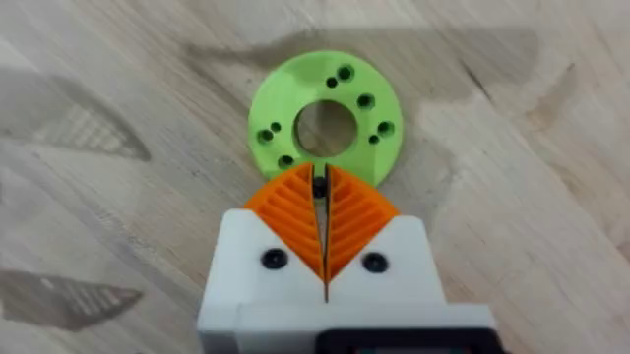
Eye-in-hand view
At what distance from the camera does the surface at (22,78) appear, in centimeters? 22.1cm
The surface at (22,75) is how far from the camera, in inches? 8.7in
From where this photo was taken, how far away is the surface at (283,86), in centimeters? 20.2cm
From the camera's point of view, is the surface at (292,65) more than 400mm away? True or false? False
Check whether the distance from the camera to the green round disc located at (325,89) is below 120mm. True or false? False
